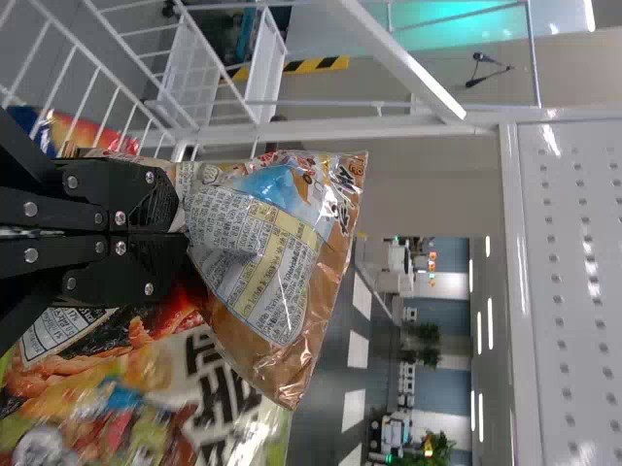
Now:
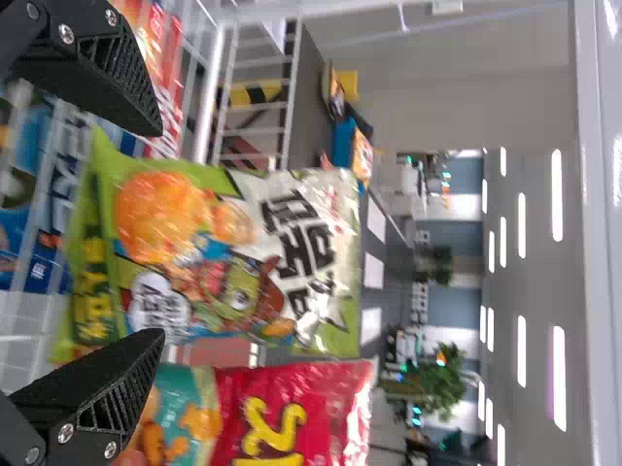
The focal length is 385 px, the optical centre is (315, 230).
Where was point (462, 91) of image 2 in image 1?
[439, 183]
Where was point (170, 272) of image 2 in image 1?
[65, 426]
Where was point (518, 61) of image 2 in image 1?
[489, 160]
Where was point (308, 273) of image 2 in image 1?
[228, 419]
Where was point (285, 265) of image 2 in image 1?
[201, 413]
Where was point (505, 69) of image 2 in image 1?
[478, 166]
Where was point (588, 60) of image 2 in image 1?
[516, 209]
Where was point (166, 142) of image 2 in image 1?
hidden
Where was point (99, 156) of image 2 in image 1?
hidden
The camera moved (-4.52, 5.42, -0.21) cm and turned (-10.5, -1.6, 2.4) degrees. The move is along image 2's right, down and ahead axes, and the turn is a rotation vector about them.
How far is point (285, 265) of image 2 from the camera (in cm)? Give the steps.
In image 1: (201, 413)
Lens distortion: small
Corrected for the turn = (201, 413) rotated by (10.5, 1.6, -2.4) degrees = (225, 336)
Shift in y = 336 − 265 = 71 px
Pixels from centre = 336 − 230 = 106 px
Depth = (focal length × move down − pixels from centre × move ahead) ÷ shift = (385 × 5.42 − 106 × (-0.21)) ÷ 71 = (2086.7 − (-22.26)) ÷ 71 = 2108.96 ÷ 71 = 29.7 cm
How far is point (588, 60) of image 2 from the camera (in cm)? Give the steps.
In image 1: (516, 209)
Lens distortion: small
Corrected for the turn = (516, 209) rotated by (10.5, 1.6, -2.4) degrees = (534, 127)
Shift in y = 127 − 60 = 67 px
Pixels from centre = 127 − 230 = -103 px
Depth = (focal length × move down − pixels from centre × move ahead) ÷ shift = (385 × 5.42 − (-103) × (-0.21)) ÷ 67 = (2086.7 − 21.63) ÷ 67 = 2065.07 ÷ 67 = 30.8 cm
